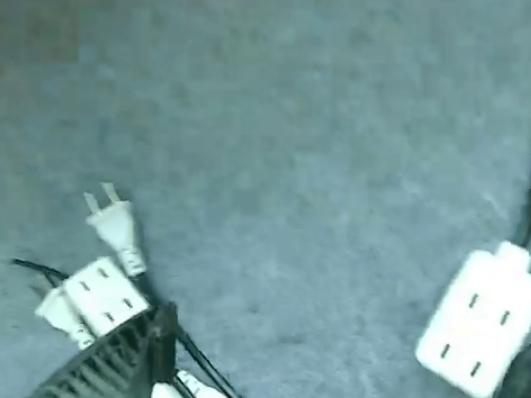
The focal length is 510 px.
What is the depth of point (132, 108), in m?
0.296
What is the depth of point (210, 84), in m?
0.272
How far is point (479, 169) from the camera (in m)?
0.218
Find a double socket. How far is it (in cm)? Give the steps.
Pixel: (482, 320)
Edges: (446, 381), (524, 249)
Size in the image = √((524 - 446)² + (381 - 249)²) = 153 px
Real size ≈ 6.5 cm
Distance from the camera = focal length × real size / size in the image = 510 × 6.5 / 153 = 21.7 cm
